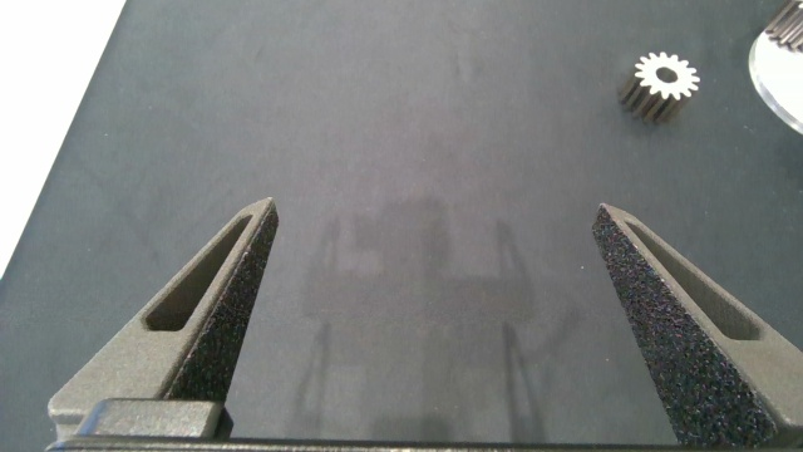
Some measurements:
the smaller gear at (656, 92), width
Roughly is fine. 4 cm
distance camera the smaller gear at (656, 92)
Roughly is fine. 27 cm
